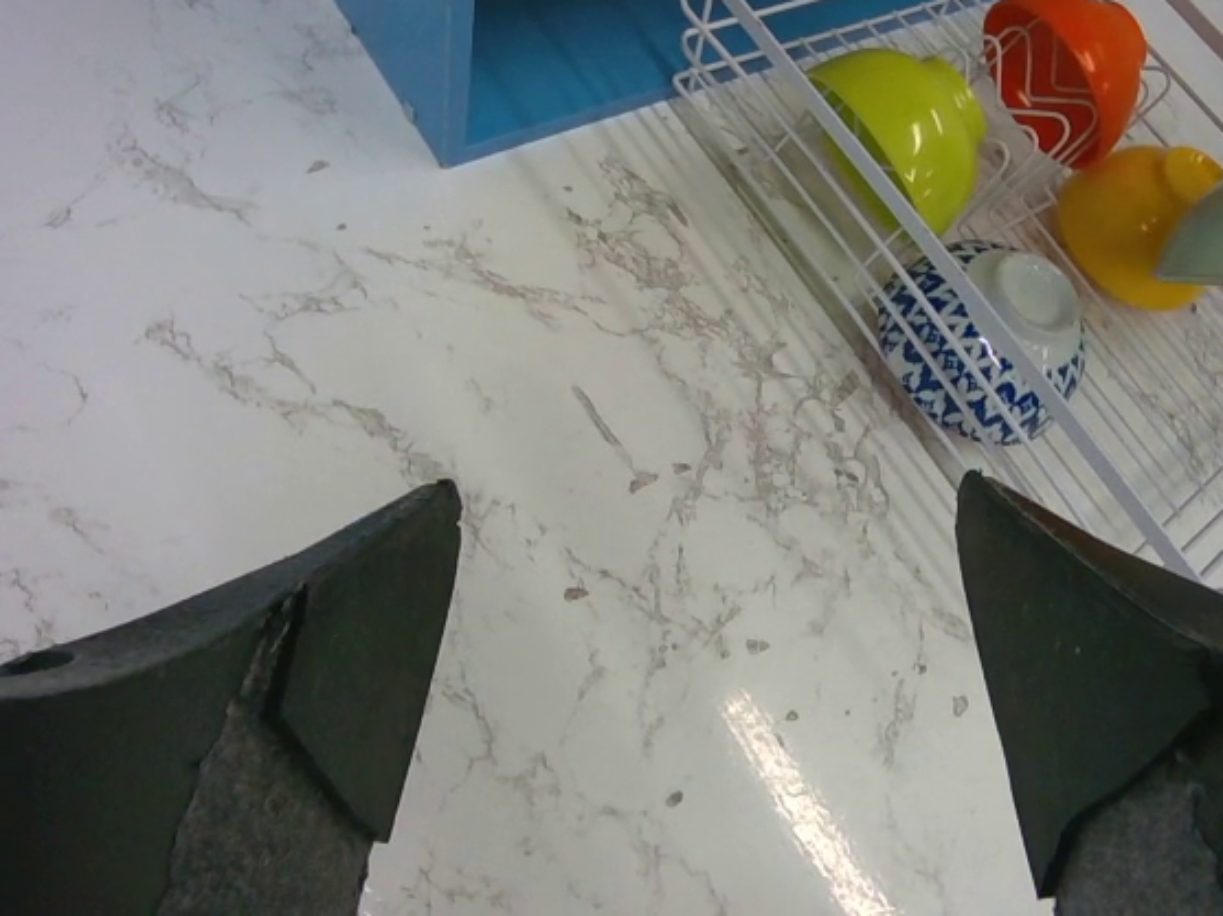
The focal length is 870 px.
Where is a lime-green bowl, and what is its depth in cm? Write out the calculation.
Location: (910, 108)
Edge pixels: (863, 48), (974, 187)
Apparent size = sqrt((974 - 863)^2 + (187 - 48)^2) = 178 px
Actual size: about 8.8 cm
Distance = focal length * actual size / apparent size = 870 * 8.8 / 178 = 43.0 cm
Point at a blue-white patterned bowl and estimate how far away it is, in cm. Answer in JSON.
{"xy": [1026, 288], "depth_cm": 42.4}
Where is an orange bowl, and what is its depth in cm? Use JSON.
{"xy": [1066, 49], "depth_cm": 46.3}
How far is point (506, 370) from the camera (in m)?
0.413
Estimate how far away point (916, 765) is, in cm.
38.9
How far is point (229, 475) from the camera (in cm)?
35.6
